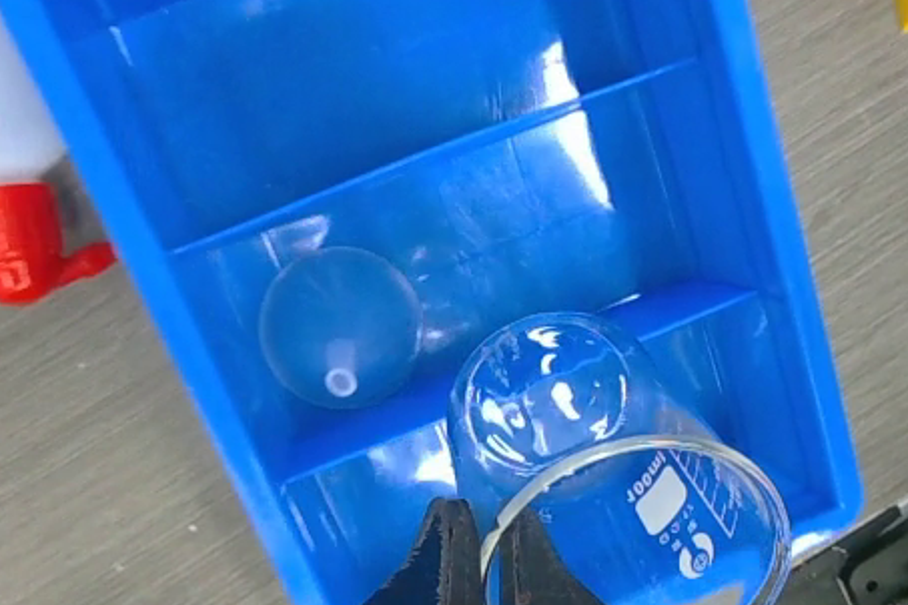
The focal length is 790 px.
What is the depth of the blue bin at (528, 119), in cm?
23.8
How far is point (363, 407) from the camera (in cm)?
32.3
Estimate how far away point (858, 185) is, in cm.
34.5
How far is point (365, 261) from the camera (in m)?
0.310
